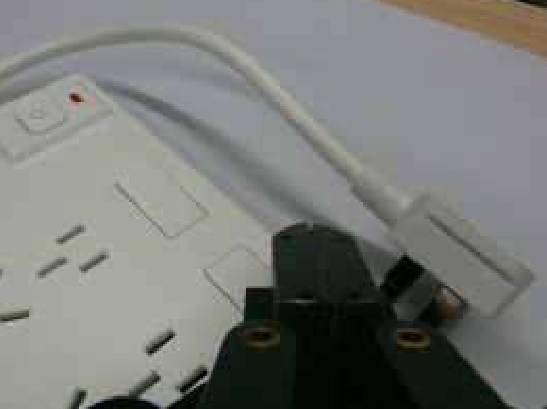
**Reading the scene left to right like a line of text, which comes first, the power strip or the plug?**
the power strip

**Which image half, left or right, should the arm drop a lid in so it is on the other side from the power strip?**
right

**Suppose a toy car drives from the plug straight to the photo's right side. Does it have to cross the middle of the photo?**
no

